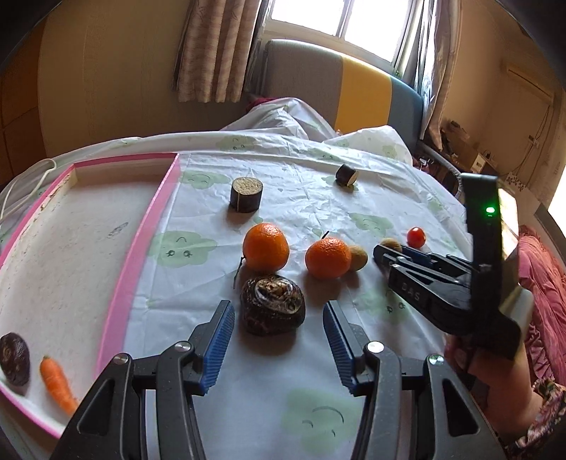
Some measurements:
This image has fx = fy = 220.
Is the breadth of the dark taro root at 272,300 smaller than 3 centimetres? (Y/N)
N
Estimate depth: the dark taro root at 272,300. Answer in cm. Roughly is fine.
14
